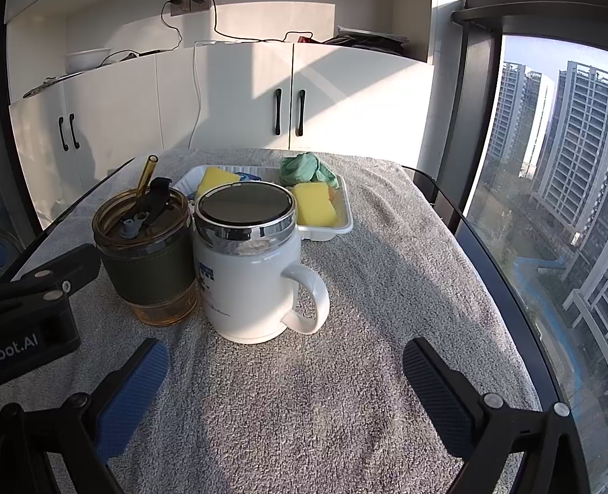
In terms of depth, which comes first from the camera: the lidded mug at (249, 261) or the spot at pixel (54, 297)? The spot at pixel (54, 297) is closer to the camera.
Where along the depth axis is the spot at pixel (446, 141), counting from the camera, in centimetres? About 70.9 centimetres.
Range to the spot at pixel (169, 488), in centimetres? That's 12.7 centimetres.
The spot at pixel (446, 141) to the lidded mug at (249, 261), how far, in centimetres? It comes to 75.4 centimetres.
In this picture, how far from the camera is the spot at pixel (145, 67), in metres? Roughly 0.603 metres from the viewpoint.
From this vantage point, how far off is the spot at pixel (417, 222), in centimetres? About 44.8 centimetres from the camera.
